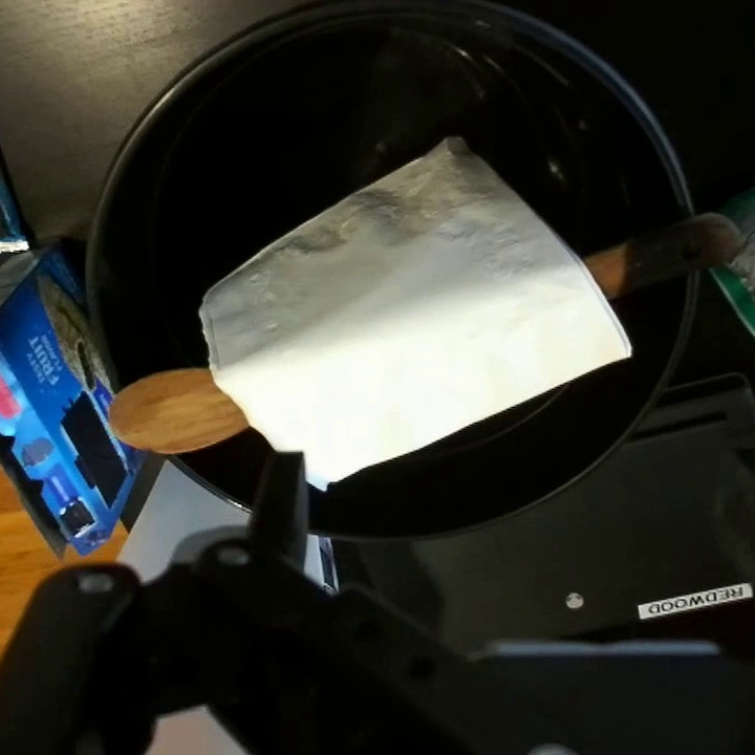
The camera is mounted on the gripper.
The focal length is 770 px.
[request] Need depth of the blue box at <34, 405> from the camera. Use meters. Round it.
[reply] 0.55 m
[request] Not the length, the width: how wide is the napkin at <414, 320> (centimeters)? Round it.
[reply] 16 cm
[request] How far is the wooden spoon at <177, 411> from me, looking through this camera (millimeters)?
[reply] 369 mm
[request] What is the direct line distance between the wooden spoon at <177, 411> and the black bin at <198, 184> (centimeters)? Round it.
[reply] 13 cm
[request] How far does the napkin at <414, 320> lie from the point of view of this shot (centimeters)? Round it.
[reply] 33 cm
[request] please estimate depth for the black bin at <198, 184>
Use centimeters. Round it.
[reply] 41 cm
